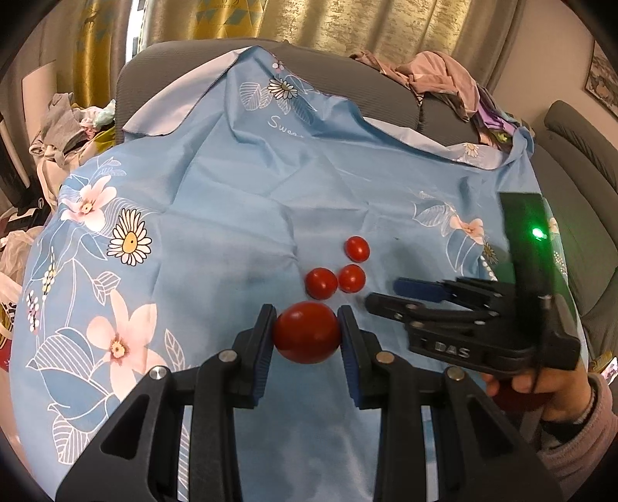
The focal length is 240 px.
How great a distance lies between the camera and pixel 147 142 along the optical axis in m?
0.318

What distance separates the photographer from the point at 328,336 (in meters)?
0.099

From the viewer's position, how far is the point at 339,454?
0.125 metres

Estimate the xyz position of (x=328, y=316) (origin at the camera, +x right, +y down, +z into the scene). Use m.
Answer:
(0.008, 0.029, 0.105)

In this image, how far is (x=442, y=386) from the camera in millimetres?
60

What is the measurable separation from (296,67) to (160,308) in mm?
494

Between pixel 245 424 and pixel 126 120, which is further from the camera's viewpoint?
pixel 126 120

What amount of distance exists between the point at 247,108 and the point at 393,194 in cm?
30.7

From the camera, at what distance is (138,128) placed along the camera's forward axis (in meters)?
0.334

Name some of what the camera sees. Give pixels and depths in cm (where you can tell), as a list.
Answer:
- small green light [537,232]
- grey sofa [162,62]
- big red tomato [306,338]: 9.7 cm
- pinkish sleeve [579,443]

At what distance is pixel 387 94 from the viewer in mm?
480

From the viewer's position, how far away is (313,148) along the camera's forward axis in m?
0.384

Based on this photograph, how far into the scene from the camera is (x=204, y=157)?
1.031 feet

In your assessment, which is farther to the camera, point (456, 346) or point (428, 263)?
point (428, 263)

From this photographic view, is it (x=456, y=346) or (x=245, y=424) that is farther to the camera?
(x=245, y=424)

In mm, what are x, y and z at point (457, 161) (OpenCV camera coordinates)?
(435, -268, 565)

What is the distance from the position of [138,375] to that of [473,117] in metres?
0.978

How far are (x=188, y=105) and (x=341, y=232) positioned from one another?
1.291 feet
